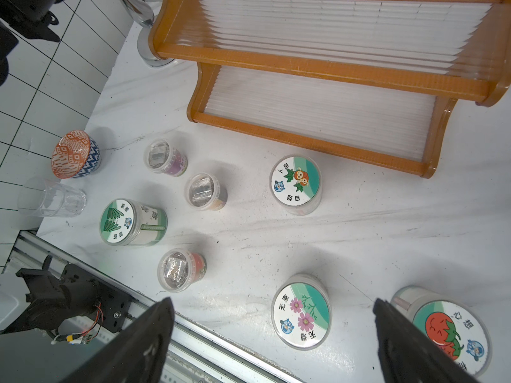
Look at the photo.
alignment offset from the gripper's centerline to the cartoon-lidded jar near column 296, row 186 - 0.04m to the right, then 0.06m down.
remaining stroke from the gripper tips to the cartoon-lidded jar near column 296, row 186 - 0.24m.
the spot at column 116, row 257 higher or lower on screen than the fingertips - Higher.
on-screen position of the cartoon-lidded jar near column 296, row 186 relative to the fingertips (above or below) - Above.
